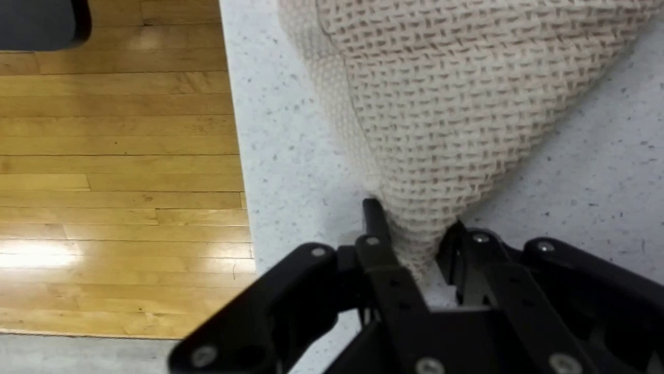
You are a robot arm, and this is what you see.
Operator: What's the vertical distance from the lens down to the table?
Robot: about 15.6 cm
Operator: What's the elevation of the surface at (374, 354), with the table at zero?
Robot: about 9.4 cm
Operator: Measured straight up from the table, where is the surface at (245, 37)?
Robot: about 0.0 cm
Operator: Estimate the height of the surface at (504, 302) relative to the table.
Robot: about 8.2 cm
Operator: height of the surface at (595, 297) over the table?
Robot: about 6.4 cm
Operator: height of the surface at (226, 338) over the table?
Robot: about 9.3 cm
